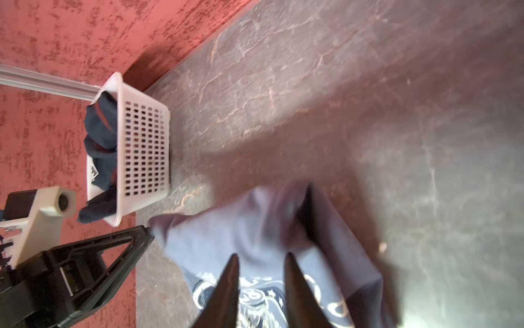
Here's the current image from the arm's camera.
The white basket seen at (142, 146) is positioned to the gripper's left.
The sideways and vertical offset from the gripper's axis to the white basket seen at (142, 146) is 22.7 cm left and 5.5 cm down.
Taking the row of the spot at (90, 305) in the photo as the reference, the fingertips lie above it.
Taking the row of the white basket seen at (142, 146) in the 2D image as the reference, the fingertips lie below it.
